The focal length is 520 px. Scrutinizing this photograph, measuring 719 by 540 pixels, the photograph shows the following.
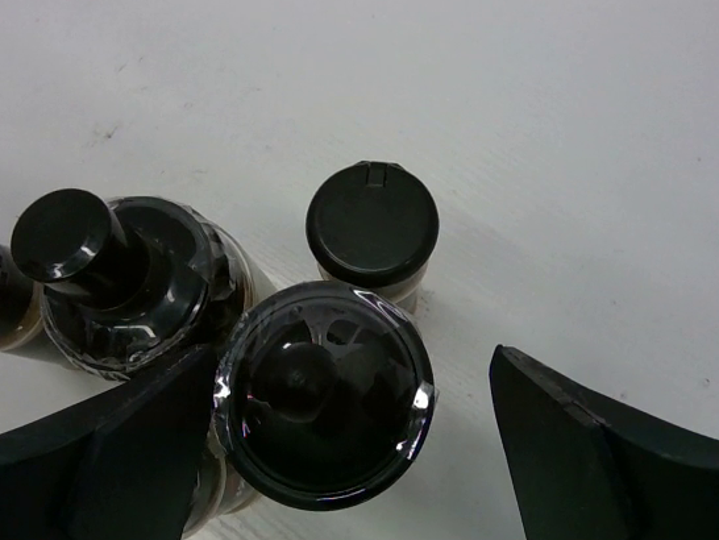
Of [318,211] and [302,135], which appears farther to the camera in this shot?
[302,135]

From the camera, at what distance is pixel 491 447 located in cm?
23.5

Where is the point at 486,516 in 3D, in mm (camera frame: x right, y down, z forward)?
(56, 109, 226)

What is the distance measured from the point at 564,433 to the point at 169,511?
0.08 meters

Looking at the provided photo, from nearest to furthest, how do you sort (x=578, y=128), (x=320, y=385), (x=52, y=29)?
(x=320, y=385), (x=578, y=128), (x=52, y=29)

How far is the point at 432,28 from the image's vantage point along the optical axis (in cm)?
30.4

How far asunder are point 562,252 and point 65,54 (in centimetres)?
30.6

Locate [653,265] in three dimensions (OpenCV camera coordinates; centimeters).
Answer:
(14.6, -0.2, 25.8)

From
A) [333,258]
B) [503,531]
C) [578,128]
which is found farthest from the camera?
[578,128]

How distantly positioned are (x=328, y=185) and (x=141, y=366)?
7.7 cm

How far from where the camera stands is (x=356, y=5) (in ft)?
1.02

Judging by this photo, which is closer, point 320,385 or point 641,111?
point 320,385

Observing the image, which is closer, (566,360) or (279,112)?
(566,360)

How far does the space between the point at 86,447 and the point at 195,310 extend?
7.0 centimetres

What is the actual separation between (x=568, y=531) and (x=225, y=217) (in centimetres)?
22.3

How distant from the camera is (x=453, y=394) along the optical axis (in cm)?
24.2

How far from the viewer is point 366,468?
0.13 metres

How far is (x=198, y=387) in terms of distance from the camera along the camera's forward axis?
0.430ft

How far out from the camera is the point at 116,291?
133mm

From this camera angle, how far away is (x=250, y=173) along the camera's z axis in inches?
11.01

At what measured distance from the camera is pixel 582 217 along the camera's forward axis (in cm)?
26.6

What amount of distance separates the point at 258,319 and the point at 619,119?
23.7 cm

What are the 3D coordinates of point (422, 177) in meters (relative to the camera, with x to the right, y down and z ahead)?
(0.033, -0.049, 0.276)
